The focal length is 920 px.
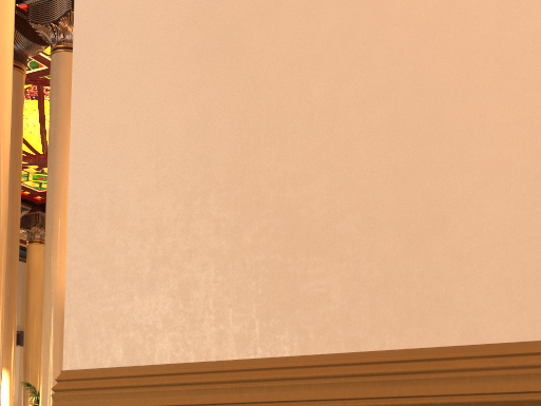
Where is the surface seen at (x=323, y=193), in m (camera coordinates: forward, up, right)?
(2.59, 0.02, 0.14)

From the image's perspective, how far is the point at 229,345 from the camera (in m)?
2.61

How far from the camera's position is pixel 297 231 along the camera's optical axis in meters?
2.60

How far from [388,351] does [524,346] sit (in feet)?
1.16

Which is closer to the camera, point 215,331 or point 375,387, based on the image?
point 375,387

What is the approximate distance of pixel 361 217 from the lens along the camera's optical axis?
8.25 ft

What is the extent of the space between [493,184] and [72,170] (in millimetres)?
1375

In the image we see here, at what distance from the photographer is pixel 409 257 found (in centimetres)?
241

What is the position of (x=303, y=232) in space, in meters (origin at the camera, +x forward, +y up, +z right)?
(2.59, -0.08, 0.09)

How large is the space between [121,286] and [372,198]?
838 millimetres

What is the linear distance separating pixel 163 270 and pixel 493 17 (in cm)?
113

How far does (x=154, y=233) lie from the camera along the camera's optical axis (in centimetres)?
284

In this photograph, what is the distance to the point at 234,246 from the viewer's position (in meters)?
2.69

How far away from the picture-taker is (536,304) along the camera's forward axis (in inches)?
87.4

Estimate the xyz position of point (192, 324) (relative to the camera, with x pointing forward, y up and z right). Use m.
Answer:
(2.69, -0.35, -0.23)

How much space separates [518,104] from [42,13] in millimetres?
8421

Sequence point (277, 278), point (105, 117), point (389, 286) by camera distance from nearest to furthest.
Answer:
point (389, 286) < point (277, 278) < point (105, 117)

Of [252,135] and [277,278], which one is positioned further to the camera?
[252,135]

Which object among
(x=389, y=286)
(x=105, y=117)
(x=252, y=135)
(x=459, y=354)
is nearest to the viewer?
(x=459, y=354)

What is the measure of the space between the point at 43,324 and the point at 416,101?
7419mm

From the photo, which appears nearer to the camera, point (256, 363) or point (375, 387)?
point (375, 387)

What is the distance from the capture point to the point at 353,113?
103 inches

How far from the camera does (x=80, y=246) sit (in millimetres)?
2964
